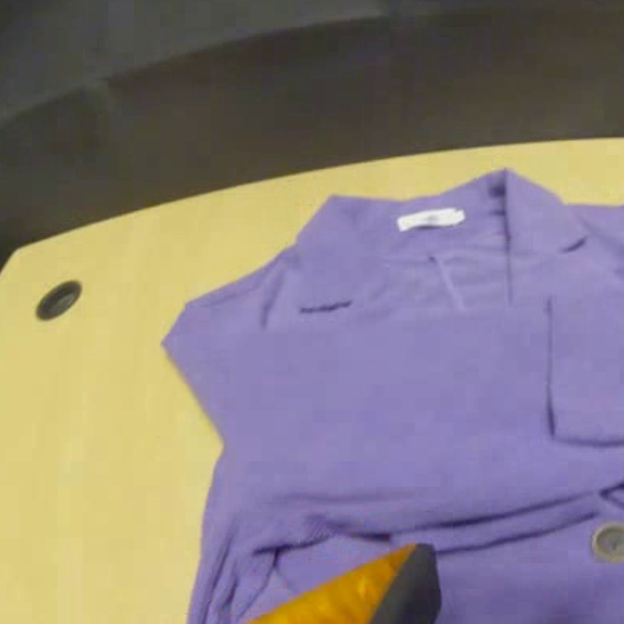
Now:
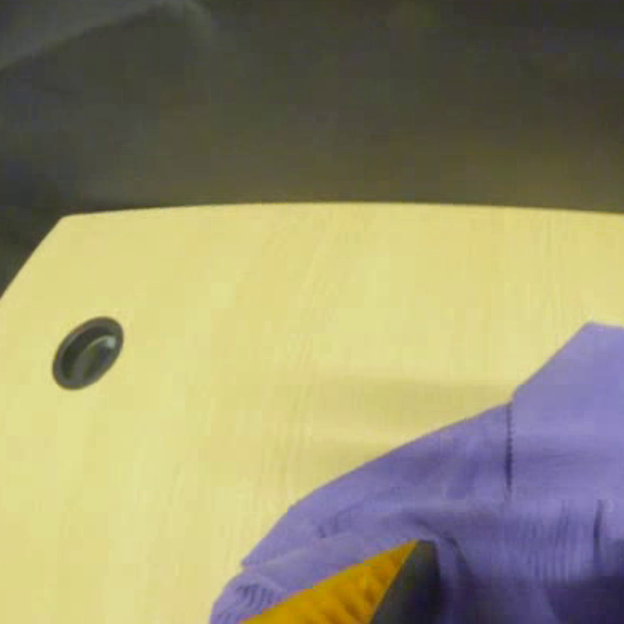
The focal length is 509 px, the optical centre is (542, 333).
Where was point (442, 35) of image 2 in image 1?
[245, 78]
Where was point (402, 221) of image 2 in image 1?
[242, 194]
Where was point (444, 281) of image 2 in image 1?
[268, 214]
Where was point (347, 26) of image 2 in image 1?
[195, 83]
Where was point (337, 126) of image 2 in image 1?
[196, 143]
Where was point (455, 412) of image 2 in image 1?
[277, 261]
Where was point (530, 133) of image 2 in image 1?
[302, 123]
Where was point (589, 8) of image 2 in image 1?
[315, 47]
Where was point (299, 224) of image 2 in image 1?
[181, 210]
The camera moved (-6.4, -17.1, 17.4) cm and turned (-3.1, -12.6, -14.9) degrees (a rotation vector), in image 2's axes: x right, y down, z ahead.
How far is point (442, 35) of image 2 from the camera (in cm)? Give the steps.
Same point in image 1: (245, 78)
Lens distortion: too large to triangulate
Depth by eye ≈ 21.6 cm
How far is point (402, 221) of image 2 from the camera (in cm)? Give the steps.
Same point in image 1: (242, 194)
Lens distortion: too large to triangulate
Depth by eye ≈ 32.3 cm
